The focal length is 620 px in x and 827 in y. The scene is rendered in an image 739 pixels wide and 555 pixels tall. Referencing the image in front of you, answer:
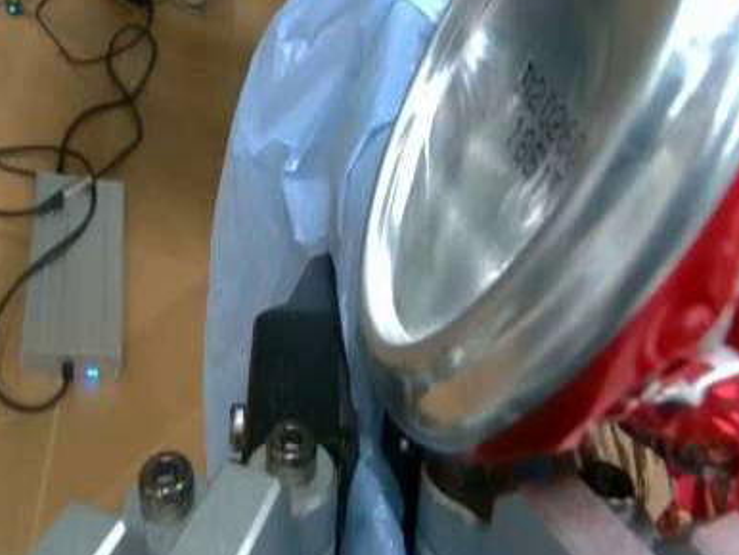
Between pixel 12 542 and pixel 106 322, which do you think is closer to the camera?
pixel 12 542

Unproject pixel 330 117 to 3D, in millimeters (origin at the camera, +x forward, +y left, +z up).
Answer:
(127, 9, 24)

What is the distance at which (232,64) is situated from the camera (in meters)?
1.268

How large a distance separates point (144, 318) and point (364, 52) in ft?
2.840

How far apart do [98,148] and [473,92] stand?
3.482 ft

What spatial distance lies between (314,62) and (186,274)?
900 mm

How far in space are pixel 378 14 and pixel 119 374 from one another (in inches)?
32.68

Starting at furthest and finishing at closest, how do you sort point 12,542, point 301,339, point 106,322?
point 106,322 → point 12,542 → point 301,339

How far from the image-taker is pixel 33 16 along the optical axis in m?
1.101

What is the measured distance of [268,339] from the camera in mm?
103

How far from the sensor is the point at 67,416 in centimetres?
79.8

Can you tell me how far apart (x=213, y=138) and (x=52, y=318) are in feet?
1.402

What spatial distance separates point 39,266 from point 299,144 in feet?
2.834

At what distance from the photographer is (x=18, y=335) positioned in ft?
2.679

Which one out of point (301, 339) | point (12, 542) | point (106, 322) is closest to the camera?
point (301, 339)

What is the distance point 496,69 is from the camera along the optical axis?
0.094 meters

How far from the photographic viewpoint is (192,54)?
1.230 metres

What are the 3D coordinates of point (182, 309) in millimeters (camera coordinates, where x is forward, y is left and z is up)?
(947, 297, -38)

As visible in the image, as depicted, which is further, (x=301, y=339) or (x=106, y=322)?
(x=106, y=322)

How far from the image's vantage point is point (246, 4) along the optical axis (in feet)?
4.500

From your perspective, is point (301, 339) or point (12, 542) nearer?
point (301, 339)

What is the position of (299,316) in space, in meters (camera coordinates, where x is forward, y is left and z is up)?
(0.103, 0.012, -0.005)

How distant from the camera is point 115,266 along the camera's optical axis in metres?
0.903
